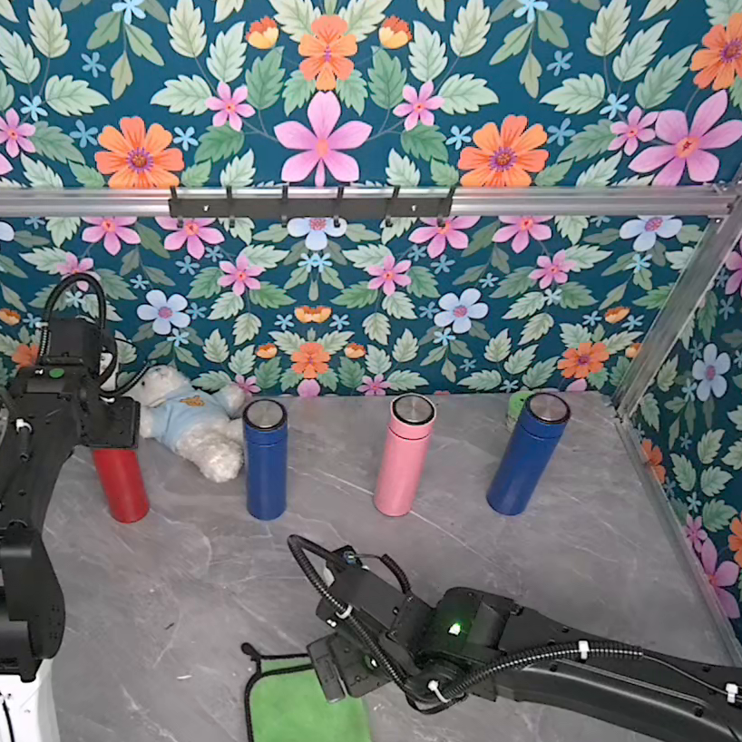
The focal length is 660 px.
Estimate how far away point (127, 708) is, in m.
0.879
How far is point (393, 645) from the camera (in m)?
0.576
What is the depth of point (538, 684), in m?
0.497
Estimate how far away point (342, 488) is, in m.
1.105
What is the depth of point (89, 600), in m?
0.979
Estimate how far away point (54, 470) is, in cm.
63.9
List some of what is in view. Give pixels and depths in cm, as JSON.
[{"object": "pink thermos", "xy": [403, 454], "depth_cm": 96.5}, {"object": "dark blue thermos", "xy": [266, 436], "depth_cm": 91.8}, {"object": "blue thermos", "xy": [529, 452], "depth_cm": 96.7}]
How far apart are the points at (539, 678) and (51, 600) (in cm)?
40.0
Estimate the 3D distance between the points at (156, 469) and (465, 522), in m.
0.517
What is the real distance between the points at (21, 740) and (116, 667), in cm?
31.8
